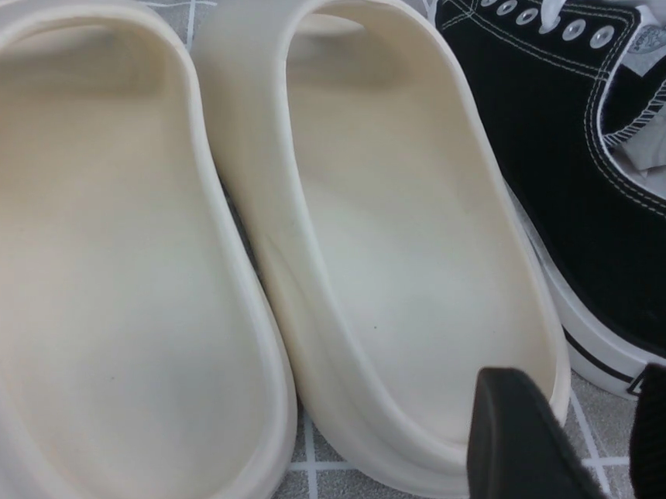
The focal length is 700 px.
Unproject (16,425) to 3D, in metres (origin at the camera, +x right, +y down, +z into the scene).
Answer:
(-0.077, 0.043, 0.170)

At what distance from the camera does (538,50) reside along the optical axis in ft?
0.939

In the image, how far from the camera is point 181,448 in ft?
0.687

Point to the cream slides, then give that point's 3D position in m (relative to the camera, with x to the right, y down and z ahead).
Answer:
[125,233], at (-0.073, -0.006, 0.244)

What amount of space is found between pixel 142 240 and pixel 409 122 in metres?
0.120

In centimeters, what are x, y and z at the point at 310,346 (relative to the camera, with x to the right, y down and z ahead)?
(-0.7, 3.0, 21.6)

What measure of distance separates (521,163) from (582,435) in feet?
0.361

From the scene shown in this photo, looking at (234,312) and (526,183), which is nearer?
(234,312)

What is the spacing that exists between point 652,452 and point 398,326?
0.142 meters

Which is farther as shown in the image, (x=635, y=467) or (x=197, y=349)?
(x=197, y=349)

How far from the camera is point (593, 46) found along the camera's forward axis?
0.865 ft

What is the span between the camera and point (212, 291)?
0.229m

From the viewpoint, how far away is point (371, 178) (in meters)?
0.290

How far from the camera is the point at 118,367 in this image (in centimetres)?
22.1

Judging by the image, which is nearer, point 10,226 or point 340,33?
point 10,226

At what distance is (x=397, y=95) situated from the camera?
11.50 inches

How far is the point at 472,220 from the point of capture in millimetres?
274

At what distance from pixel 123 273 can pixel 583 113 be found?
0.176 meters
